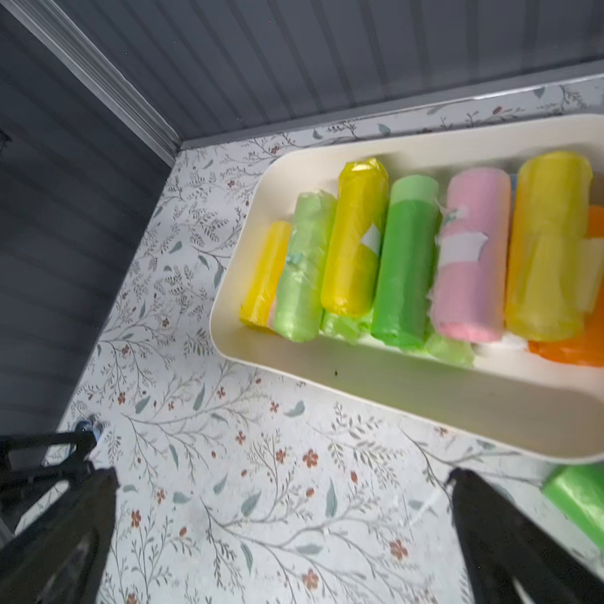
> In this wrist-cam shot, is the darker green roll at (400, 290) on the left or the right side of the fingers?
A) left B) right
B
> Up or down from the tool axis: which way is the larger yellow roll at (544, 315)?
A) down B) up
A
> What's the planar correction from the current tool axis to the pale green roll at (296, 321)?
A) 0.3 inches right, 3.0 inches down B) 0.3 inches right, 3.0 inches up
A
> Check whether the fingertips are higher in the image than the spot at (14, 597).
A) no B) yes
B
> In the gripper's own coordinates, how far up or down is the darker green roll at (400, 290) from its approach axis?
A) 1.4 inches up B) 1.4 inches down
B
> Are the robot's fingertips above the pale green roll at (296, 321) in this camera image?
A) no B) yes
A
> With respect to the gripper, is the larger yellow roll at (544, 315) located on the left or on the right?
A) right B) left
A
